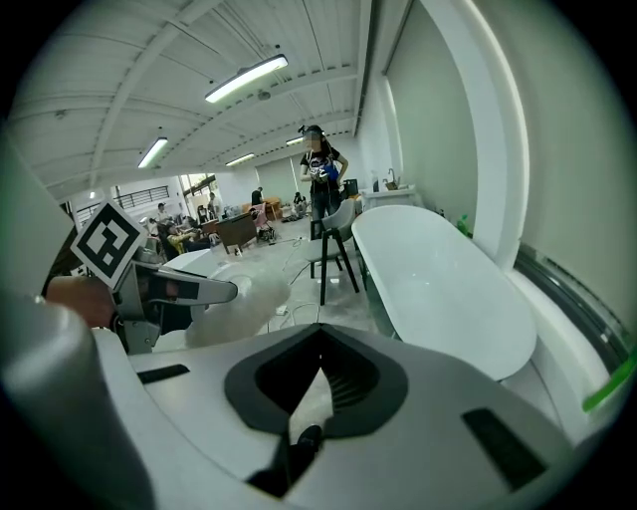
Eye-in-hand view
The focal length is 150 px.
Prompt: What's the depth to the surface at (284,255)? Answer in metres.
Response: 2.360 metres from the camera.

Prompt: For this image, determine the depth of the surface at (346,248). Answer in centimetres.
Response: 213.2 centimetres, roughly.

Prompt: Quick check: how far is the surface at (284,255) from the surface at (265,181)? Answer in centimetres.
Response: That's roughly 376.3 centimetres.

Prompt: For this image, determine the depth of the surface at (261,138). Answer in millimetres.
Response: Its depth is about 3551 millimetres.

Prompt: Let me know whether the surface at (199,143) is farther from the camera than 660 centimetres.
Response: no

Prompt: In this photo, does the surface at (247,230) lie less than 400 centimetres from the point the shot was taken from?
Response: yes

